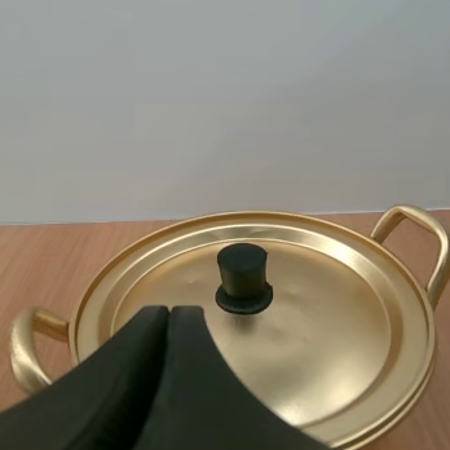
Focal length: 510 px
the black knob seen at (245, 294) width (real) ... 0.8 inches
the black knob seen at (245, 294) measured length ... 1.3 inches
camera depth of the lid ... 8.9 inches
